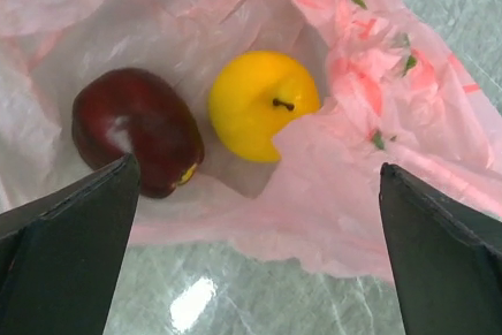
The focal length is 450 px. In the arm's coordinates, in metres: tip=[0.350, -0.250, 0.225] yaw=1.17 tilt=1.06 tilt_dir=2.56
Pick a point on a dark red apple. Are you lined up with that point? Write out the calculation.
Dark red apple: at (136, 129)
Where the gripper would land if lowered vertically: (193, 178)
Gap right in the picture ≈ -0.039 m
Gap up in the picture ≈ 0.027 m
Picture right, in the arm's axes = (cos(yaw), sin(yaw)) = (cos(1.17), sin(1.17)) = (0.390, 0.921)
Picture up, in the arm's axes = (-sin(yaw), cos(yaw)) = (-0.921, 0.390)
Move = gap right × picture right + gap up × picture up = -0.039 × (0.390, 0.921) + 0.027 × (-0.921, 0.390) = (-0.040, -0.025) m
Goal = tip + move = (0.350, -0.250) + (-0.040, -0.025) = (0.310, -0.275) m
Length of the move = √((-0.040)² + (-0.025)²) = 0.047 m
Lined up (within 0.02 m)? 0.047 ≥ 0.02, so no
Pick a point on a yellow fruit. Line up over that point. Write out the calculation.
Yellow fruit: at (261, 106)
Where the gripper would land if lowered vertically: (193, 178)
Gap right in the picture ≈ 0.042 m
Gap up in the picture ≈ 0.048 m
Picture right, in the arm's axes = (cos(yaw), sin(yaw)) = (cos(1.17), sin(1.17)) = (0.390, 0.921)
Picture up, in the arm's axes = (-sin(yaw), cos(yaw)) = (-0.921, 0.390)
Move = gap right × picture right + gap up × picture up = 0.042 × (0.390, 0.921) + 0.048 × (-0.921, 0.390) = (-0.028, 0.057) m
Goal = tip + move = (0.350, -0.250) + (-0.028, 0.057) = (0.322, -0.193) m
Length of the move = √((-0.028)² + 0.057²) = 0.064 m
Already lined up (within 0.02 m)? 0.064 ≥ 0.02, so no
